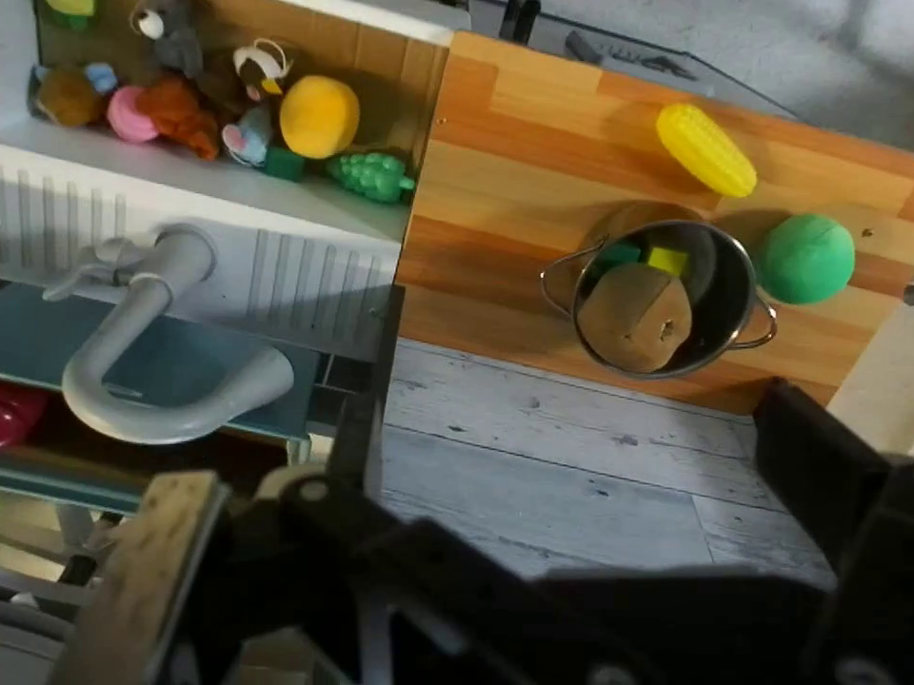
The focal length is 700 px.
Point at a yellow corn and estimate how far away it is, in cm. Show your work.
Location: (705, 149)
Edges: (661, 107), (748, 194)
Size in pixels = sqrt((748 - 661)**2 + (194 - 107)**2) = 123 px
Real size ~ 8.9 cm
Distance = focal length * real size / size in pixels = 700 * 8.9 / 123 = 50.7 cm
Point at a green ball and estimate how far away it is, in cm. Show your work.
Location: (807, 259)
Edges: (793, 215), (816, 303)
Size in pixels = sqrt((816 - 793)**2 + (303 - 215)**2) = 91 px
Real size ~ 6.9 cm
Distance = focal length * real size / size in pixels = 700 * 6.9 / 91 = 53.1 cm
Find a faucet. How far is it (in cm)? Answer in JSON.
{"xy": [176, 420], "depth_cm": 39.1}
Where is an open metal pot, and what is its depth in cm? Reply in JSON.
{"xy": [714, 327], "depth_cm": 53.4}
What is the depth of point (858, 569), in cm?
8.6
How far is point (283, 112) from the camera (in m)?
0.558
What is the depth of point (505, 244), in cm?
56.5
